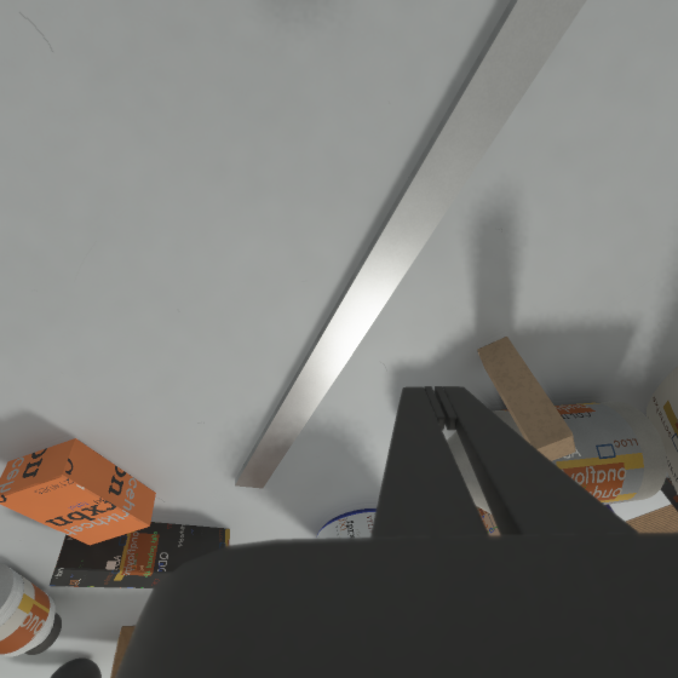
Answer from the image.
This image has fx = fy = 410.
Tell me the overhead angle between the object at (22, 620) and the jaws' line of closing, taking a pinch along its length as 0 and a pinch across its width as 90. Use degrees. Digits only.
89
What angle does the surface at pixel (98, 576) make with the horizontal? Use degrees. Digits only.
1
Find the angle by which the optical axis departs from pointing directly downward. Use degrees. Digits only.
43
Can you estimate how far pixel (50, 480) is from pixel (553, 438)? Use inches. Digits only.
9.2
